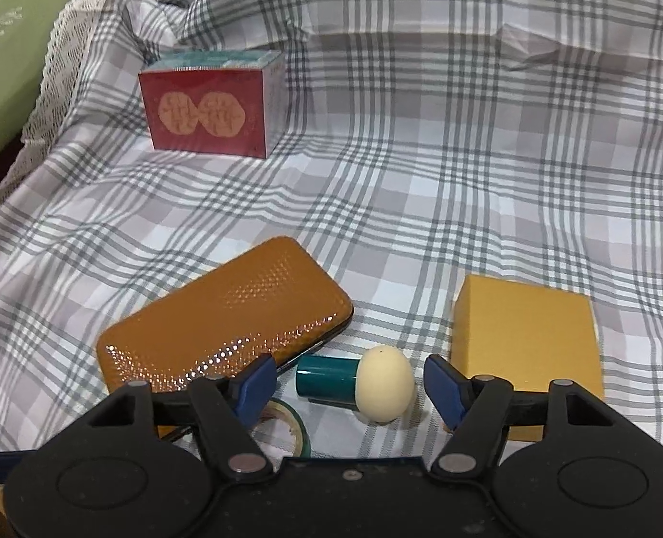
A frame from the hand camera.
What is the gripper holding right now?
Nothing; its jaws are open
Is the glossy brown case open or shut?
Shut
Say how far the spot at pixel 57,257 is from the spot located at 527,336. Measure in meters. A rough figure will do.
0.33 m.
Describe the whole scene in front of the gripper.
Several objects rest on a plaid cloth in white, grey and dark green. A red box sits towards the back, with a glossy brown case, a dark green cylinder with a cream rounded end, and a mustard-yellow block nearer the camera. The black gripper with blue pads reaches in from the bottom, and part of a ring shows behind it.
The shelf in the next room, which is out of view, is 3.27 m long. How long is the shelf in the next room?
The shelf in the next room is 3.27 m long.
Would you say the spot located at 527,336 is behind the red box located at 206,111, depth-wise, from the camera's view? Answer yes or no.
No.
